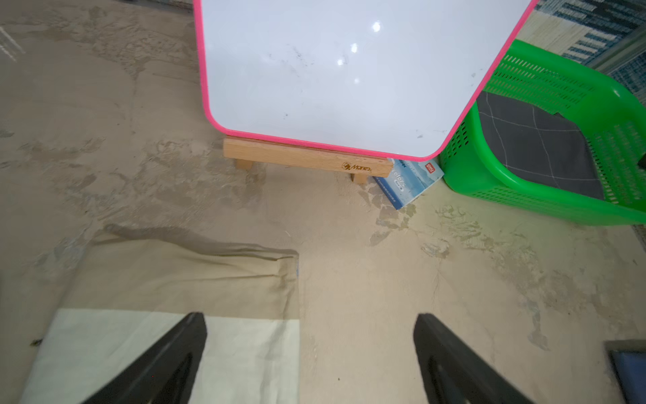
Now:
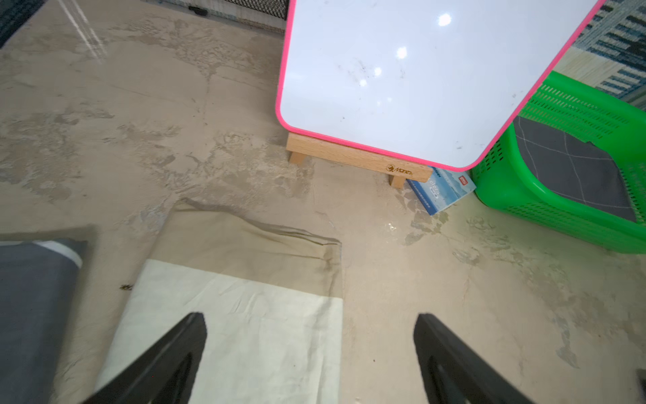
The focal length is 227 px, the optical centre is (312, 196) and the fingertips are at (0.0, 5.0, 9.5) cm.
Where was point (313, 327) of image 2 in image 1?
[265, 357]
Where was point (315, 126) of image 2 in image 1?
[255, 127]
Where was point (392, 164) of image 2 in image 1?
[347, 162]
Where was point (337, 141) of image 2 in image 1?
[284, 141]
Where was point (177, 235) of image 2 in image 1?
[96, 274]
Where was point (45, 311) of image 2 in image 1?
out of view
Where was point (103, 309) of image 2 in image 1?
[9, 373]
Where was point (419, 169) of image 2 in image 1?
[377, 164]
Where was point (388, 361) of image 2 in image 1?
[354, 378]
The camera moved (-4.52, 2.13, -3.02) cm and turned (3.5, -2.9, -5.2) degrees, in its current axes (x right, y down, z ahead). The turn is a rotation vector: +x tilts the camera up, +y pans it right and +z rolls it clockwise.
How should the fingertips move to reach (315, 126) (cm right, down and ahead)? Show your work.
In image 1: (255, 127)
Lens distortion: small
With the camera's turn undone = (255, 127) rotated by (-3.5, 2.9, 5.2) degrees = (274, 138)
Disparity in x = 274 − 315 = -41 px
Pixels from centre = 274 − 312 = -38 px
Depth = (focal length × move right − pixels from centre × move ahead) ÷ disparity = (227 × (-4.52) − (-38) × (-3.02)) ÷ (-41) = (-1026.04 − 114.76) ÷ (-41) = -1140.8 ÷ (-41) = 27.8 cm
Right of the camera ≈ 0.3 cm
Down from the camera ≈ -8.0 cm
From the fingertips = (right, down, depth) − fingertips = (0.3, -8.0, 27.8) − (0.0, 5.0, 9.5) = (0.3, -13.0, 18.3) cm
If I closed now, would that point be between the fingertips? no
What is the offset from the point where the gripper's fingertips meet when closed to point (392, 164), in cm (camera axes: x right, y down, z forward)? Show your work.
In image 1: (347, 162)
Lens distortion: small
With the camera's turn undone = (347, 162) rotated by (-3.5, 2.9, 5.2) degrees = (361, 180)
Disparity in x = 361 − 392 = -31 px
Pixels from centre = 361 − 312 = 49 px
Depth = (focal length × move right − pixels from centre × move ahead) ÷ disparity = (227 × (-4.52) − 49 × (-3.02)) ÷ (-31) = (-1026.04 − (-147.98)) ÷ (-31) = -878.06 ÷ (-31) = 28.3 cm
Right of the camera ≈ 9.9 cm
Down from the camera ≈ -3.7 cm
From the fingertips = (right, down, depth) − fingertips = (9.9, -3.7, 28.3) − (0.0, 5.0, 9.5) = (9.9, -8.7, 18.8) cm
If I closed now, would that point be between the fingertips? no
